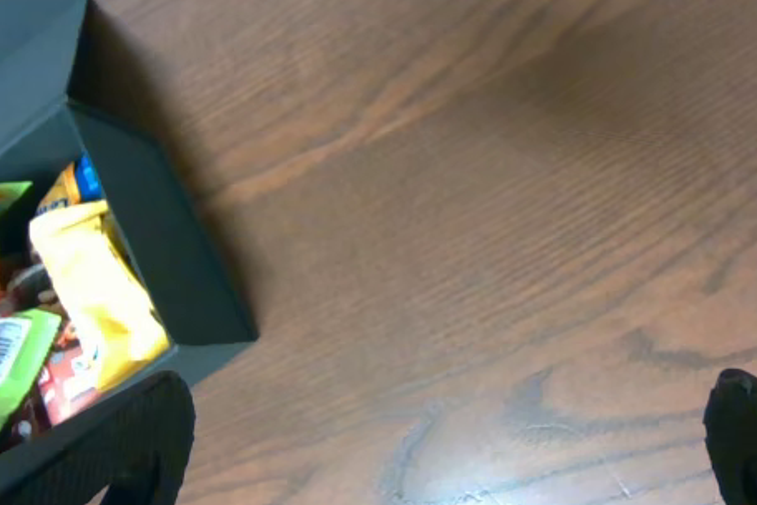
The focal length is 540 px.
Lining my fingers up with the yellow snack pack @ (102, 293) takes a sideways move of 8 in to the left.
The remaining forward travel before the fingers are even with the yellow snack pack @ (102, 293) is 7 in.
